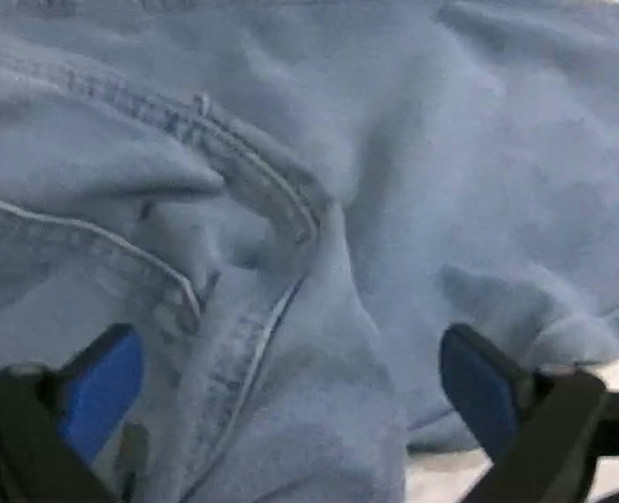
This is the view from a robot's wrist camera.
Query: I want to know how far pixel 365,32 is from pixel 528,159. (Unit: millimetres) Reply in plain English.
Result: The distance separating pixel 365,32 and pixel 528,159 is roughly 109 mm.
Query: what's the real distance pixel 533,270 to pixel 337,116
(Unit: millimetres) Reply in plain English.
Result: The estimated distance from pixel 337,116 to pixel 533,270 is 116 mm.
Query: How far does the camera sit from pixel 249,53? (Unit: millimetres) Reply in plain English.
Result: The image puts pixel 249,53 at a depth of 307 mm.
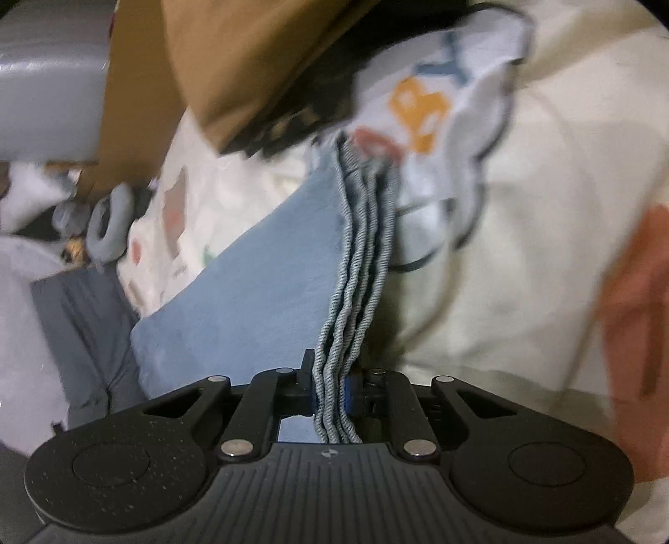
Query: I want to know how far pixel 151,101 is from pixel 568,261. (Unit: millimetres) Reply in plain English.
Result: The distance separating pixel 151,101 and pixel 568,261 is roughly 770 mm.
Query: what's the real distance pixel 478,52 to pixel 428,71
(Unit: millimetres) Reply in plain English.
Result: The estimated distance from pixel 428,71 to pixel 478,52 is 29 mm.
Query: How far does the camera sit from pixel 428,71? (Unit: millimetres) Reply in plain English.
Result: The image puts pixel 428,71 at a depth of 118 mm.
